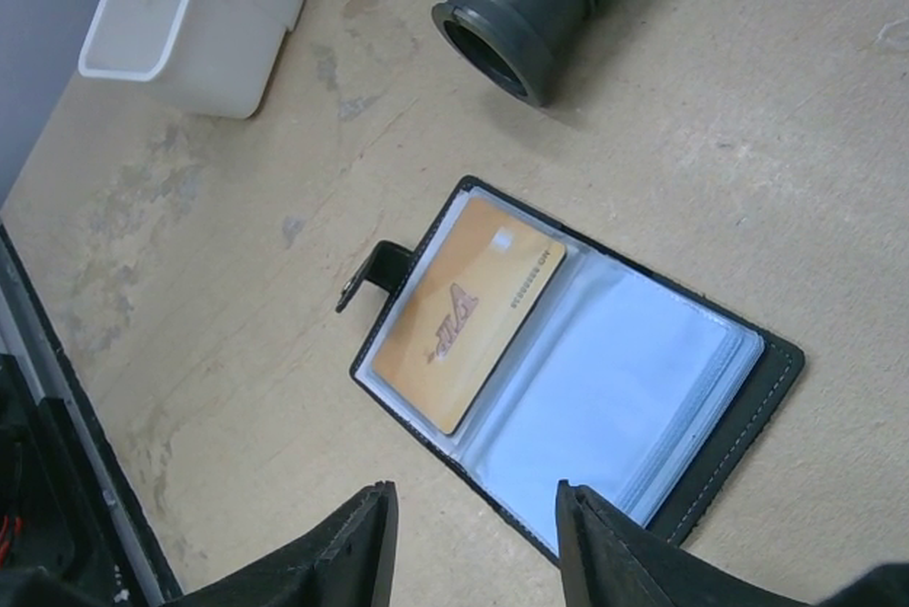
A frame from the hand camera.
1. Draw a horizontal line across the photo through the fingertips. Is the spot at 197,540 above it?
No.
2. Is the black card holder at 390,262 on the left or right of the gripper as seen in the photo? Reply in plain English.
From what I can see, left.
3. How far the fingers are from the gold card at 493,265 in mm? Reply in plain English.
The gap is 122 mm.
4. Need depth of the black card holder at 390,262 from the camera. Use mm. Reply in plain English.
Around 281 mm.
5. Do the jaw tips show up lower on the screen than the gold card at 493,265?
Yes.
